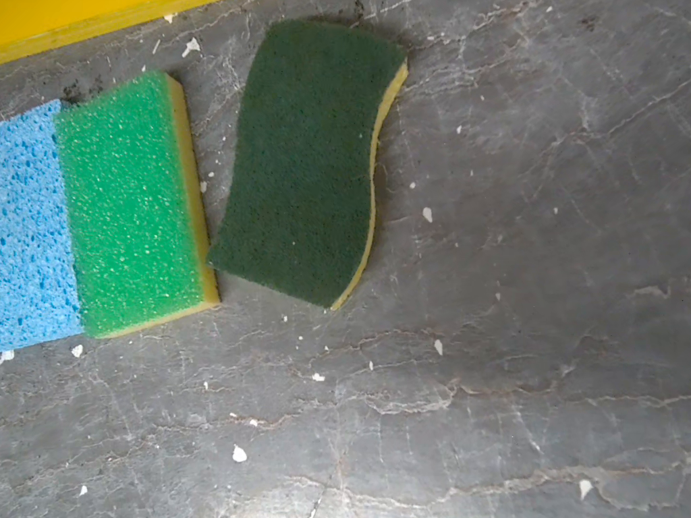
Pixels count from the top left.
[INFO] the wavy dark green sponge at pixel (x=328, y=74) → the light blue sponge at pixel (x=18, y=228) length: 19 cm
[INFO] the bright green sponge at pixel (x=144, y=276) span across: 7 cm
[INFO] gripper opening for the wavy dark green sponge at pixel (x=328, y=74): 6 cm
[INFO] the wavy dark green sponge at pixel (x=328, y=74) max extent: 11 cm
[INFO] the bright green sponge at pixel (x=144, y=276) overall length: 11 cm
